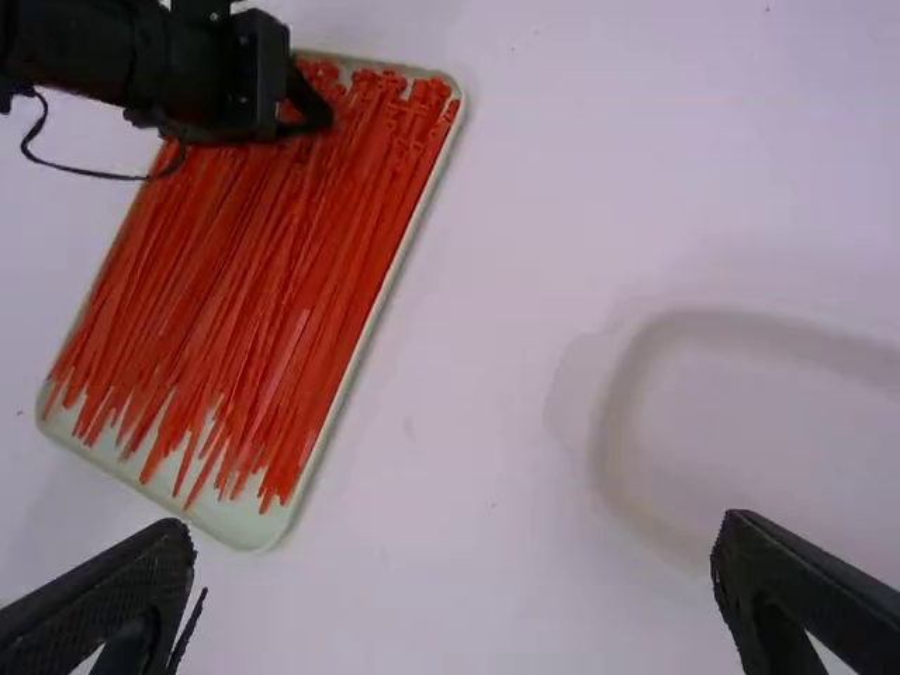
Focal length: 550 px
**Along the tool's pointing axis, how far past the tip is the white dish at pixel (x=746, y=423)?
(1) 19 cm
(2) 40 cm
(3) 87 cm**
1

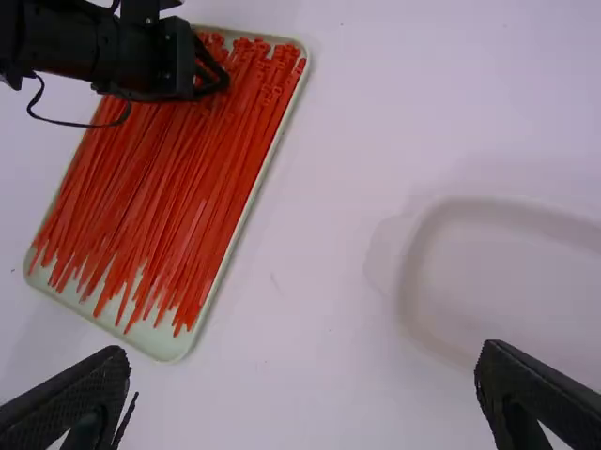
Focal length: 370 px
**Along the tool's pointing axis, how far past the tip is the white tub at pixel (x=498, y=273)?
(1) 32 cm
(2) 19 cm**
2

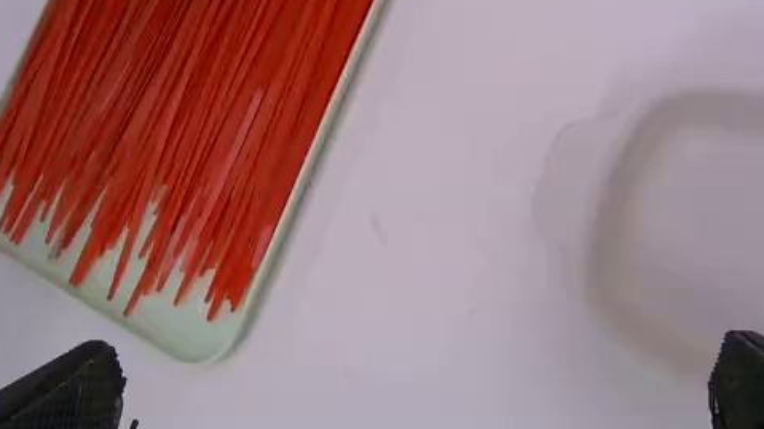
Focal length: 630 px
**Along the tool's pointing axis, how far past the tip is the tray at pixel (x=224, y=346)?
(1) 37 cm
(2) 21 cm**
2

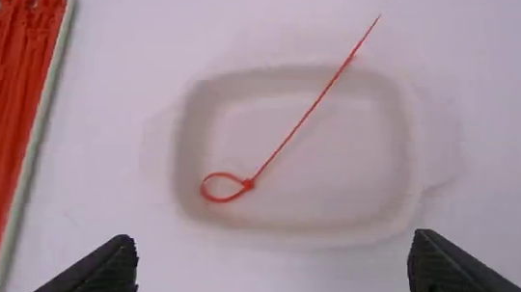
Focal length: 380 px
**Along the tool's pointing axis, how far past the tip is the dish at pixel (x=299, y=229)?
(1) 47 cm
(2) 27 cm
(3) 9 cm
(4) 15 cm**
4

